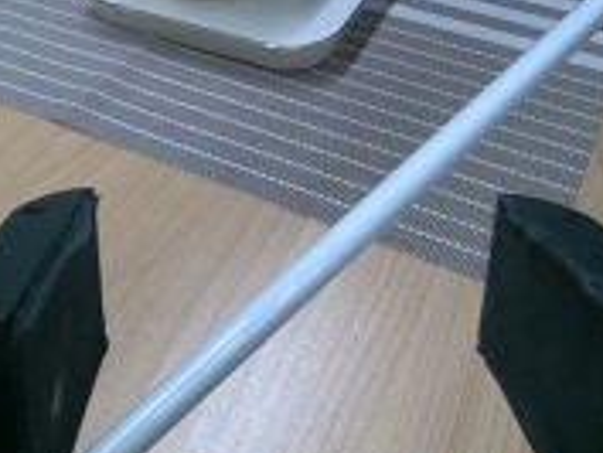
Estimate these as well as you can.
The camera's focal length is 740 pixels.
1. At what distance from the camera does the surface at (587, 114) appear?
Approx. 35.2cm.
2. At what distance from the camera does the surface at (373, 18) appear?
Approx. 39.9cm.
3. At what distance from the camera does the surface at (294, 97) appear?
Approx. 35.5cm.
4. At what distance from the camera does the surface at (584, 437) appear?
Approx. 8.9cm.
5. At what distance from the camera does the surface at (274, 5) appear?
Approx. 40.3cm.
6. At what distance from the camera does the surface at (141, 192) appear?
Approx. 31.2cm.
